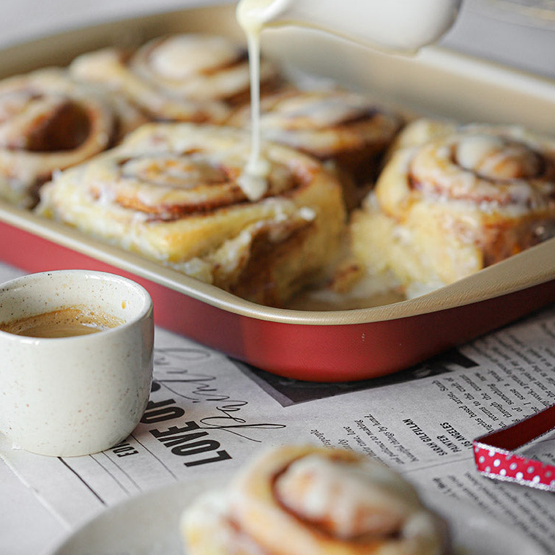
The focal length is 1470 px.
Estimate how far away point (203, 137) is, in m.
0.645
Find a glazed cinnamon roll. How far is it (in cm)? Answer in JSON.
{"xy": [207, 209], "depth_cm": 58.3}
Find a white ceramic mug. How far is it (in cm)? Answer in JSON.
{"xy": [55, 369], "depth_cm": 46.9}
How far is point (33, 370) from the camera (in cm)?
46.9
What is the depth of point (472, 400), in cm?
52.4
